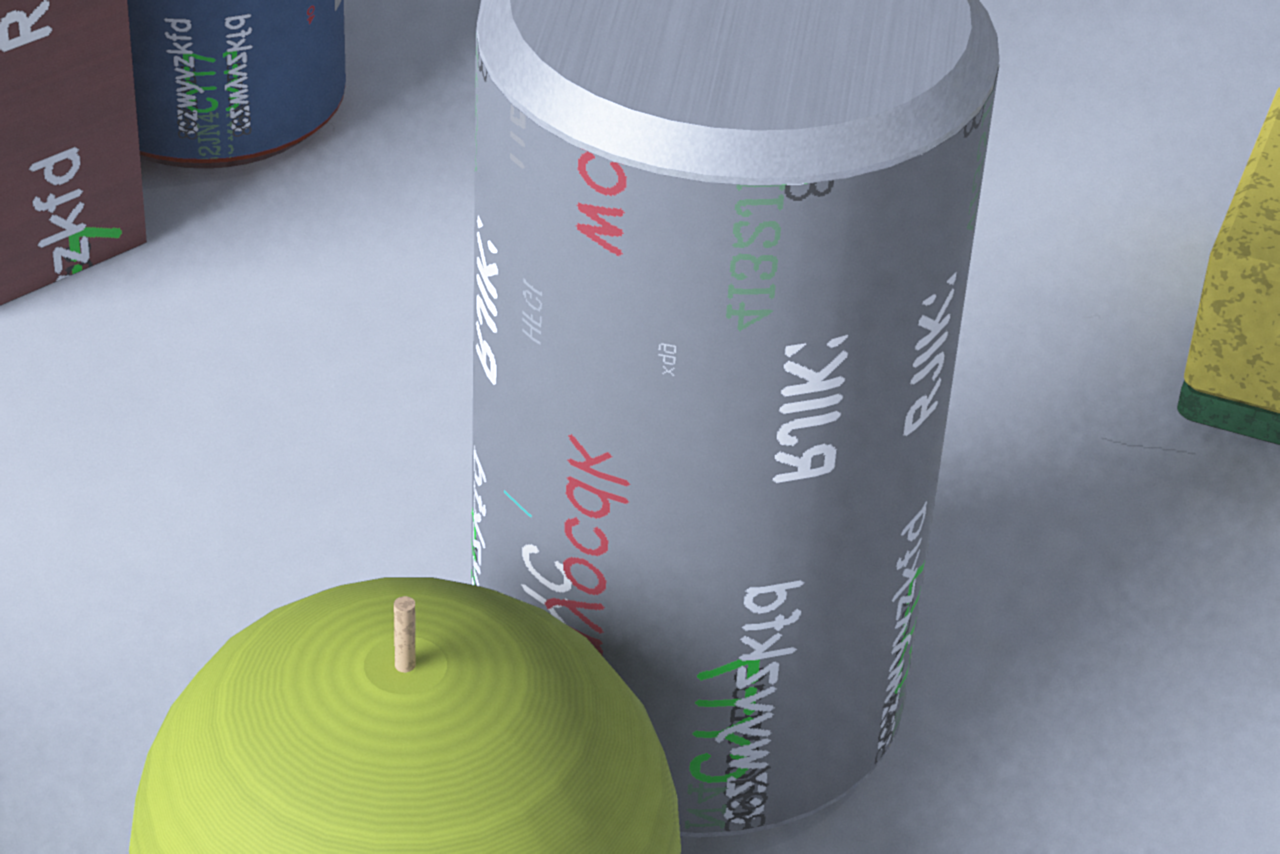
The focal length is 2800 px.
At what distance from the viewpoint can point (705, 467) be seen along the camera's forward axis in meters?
0.356

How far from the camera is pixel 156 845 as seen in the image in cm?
33.9

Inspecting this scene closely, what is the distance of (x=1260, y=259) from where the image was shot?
462 mm

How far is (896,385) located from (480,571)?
0.241 feet

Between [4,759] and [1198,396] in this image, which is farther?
[1198,396]

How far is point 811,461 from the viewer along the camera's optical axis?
358 mm

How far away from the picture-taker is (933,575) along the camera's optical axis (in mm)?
452

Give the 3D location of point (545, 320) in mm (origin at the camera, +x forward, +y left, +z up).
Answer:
(353, 12, 13)

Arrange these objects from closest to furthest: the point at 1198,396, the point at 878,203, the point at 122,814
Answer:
the point at 878,203 < the point at 122,814 < the point at 1198,396

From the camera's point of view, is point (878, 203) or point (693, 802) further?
point (693, 802)

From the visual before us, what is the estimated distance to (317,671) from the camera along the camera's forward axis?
339 millimetres

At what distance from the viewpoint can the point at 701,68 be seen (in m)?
0.338

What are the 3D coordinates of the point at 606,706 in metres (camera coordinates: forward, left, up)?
(0.347, 0.004, -0.035)

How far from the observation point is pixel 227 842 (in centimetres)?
33.0

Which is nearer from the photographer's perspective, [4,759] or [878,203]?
[878,203]

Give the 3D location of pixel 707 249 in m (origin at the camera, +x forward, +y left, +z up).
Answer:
(0.335, -0.008, 0.021)

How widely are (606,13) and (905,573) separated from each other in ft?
0.303

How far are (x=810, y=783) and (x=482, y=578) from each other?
0.055 metres

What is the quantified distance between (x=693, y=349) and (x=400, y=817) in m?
0.067

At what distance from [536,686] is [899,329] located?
6.4cm

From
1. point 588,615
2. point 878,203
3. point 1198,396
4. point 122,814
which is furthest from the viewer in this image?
point 1198,396

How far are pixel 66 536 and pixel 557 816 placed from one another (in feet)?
0.479

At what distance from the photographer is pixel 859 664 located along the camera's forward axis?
39.0cm
